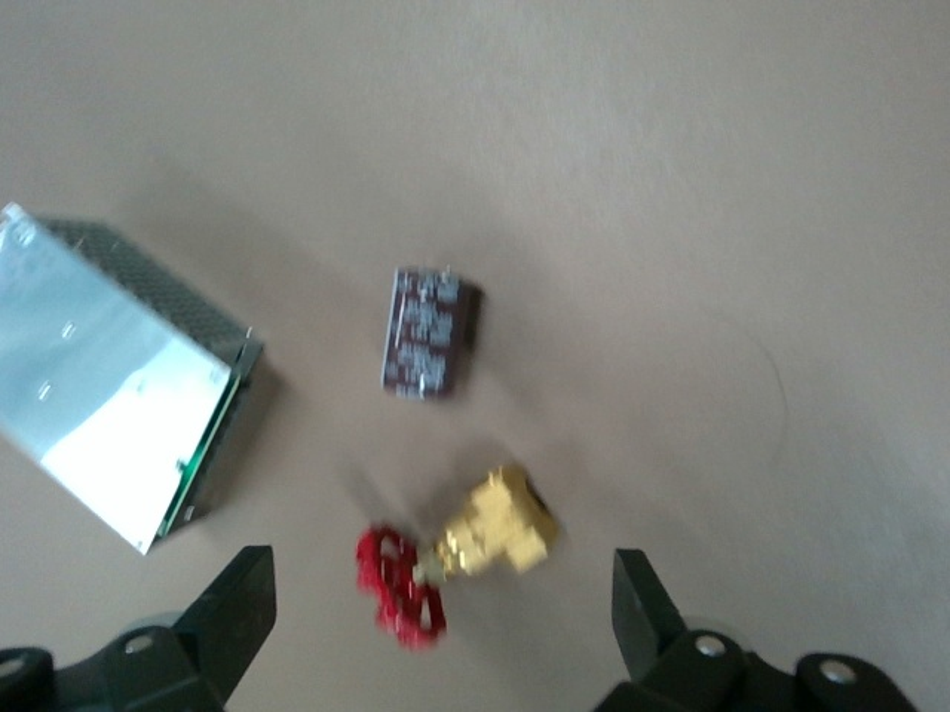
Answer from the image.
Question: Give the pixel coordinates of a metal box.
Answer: [112, 408]

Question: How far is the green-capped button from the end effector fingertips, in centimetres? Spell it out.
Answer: No green-capped button in this image.

